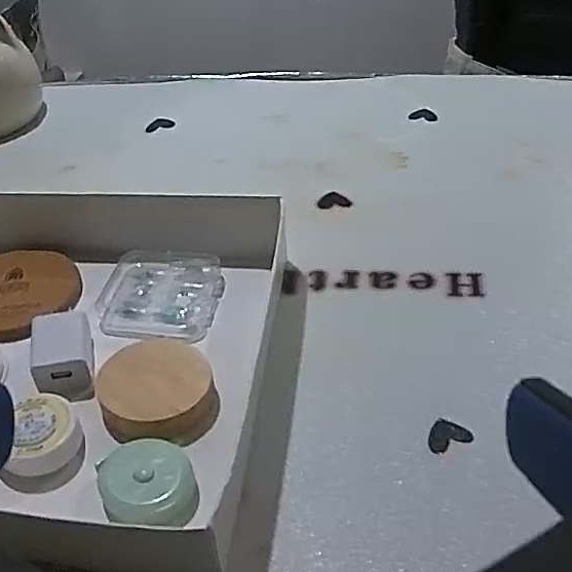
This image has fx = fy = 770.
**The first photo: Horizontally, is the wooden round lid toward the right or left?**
left

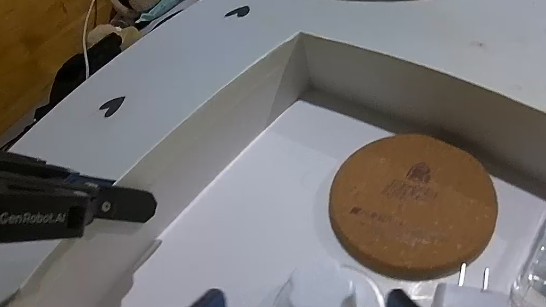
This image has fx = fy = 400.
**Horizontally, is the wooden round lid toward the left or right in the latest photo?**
right

